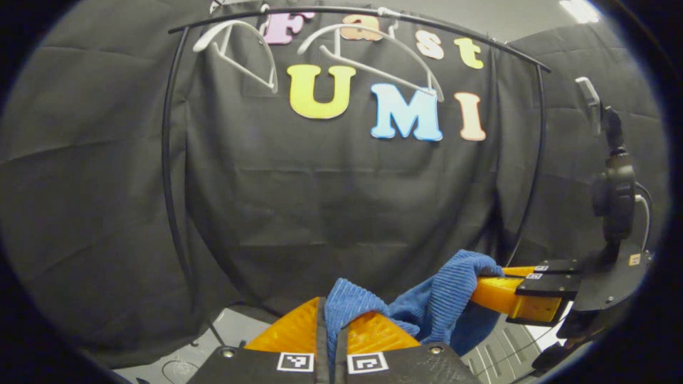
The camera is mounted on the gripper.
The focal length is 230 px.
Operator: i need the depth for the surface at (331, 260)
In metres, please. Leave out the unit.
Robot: 1.012
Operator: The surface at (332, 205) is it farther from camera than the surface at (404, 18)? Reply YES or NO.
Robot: YES
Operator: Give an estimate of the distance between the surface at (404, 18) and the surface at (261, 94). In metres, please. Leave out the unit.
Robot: 0.768
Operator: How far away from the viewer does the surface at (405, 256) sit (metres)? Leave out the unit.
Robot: 1.047
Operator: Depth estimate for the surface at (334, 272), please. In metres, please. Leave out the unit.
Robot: 1.023
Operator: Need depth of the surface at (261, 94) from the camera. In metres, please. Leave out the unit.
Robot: 0.900
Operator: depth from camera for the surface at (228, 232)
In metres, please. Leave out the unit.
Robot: 0.964
